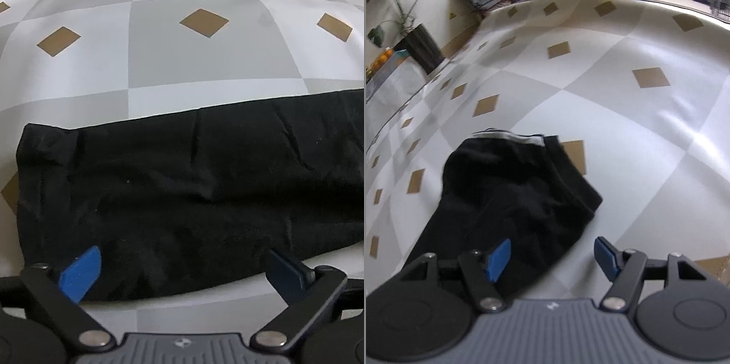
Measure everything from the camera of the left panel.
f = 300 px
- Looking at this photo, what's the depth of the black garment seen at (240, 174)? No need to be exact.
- 20cm
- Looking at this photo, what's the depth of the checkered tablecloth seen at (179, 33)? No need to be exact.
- 30cm
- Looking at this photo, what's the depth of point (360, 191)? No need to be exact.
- 19cm
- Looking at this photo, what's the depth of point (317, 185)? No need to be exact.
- 20cm
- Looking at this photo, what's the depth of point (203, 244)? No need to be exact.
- 19cm
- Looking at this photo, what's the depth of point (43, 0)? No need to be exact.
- 40cm
